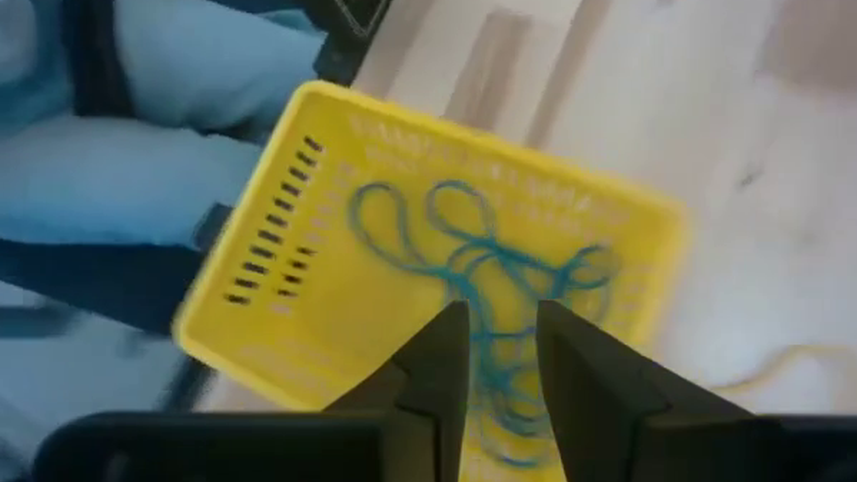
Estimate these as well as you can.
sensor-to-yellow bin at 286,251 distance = 199 mm
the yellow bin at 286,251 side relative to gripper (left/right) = left
